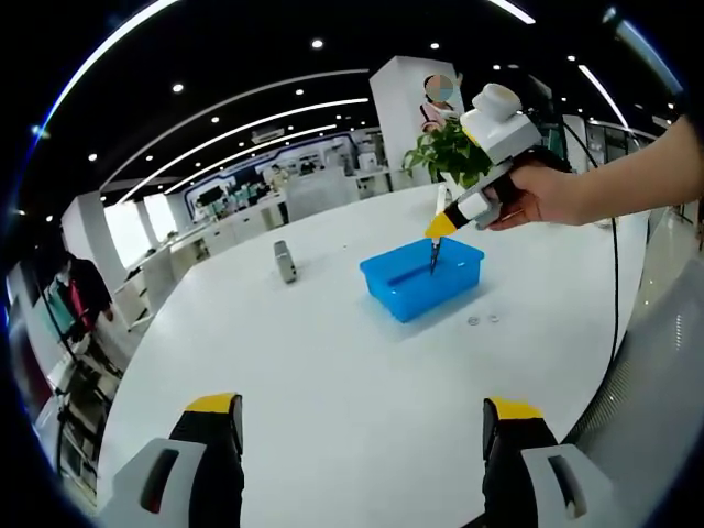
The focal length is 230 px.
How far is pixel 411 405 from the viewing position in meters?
0.207

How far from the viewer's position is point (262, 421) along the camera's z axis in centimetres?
21.5

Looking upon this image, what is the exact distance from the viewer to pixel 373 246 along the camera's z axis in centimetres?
56.6

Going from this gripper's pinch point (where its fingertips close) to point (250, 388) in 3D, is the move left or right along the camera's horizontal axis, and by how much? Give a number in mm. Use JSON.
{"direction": "left", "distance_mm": 156}

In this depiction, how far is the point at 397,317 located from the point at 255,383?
0.215 m

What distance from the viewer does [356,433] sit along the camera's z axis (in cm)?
19.1

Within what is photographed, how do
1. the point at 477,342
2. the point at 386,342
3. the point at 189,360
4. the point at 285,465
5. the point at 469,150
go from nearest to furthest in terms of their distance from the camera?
the point at 285,465 < the point at 477,342 < the point at 386,342 < the point at 189,360 < the point at 469,150

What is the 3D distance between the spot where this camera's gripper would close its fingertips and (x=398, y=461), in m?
0.109

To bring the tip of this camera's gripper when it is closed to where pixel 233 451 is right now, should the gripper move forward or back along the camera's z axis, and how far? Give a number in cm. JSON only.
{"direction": "back", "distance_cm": 5.8}

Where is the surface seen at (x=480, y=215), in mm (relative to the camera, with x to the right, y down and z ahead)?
(119, -72, 212)

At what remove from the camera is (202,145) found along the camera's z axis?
10.219 feet

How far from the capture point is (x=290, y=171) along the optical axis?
4565mm

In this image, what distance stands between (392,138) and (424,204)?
2.971 m

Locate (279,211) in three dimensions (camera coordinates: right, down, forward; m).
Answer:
(-1.227, -1.052, 3.090)

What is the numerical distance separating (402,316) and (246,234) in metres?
2.568

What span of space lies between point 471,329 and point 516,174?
0.636 feet

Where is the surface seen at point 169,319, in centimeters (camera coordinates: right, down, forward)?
(-56.4, 10.1, 49.2)

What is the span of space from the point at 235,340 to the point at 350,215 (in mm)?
680

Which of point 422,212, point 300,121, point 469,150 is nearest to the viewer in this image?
point 469,150

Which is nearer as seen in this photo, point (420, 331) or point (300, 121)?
point (420, 331)

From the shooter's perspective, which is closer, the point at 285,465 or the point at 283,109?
the point at 285,465

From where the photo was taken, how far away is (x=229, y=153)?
4.069 metres

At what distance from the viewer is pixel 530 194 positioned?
188 mm

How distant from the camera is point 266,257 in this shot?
687 millimetres

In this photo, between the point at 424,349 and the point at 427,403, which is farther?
the point at 424,349

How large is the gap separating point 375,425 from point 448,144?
0.727 m

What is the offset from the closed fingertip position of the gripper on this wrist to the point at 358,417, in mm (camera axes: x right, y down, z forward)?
(-10, 76, 92)
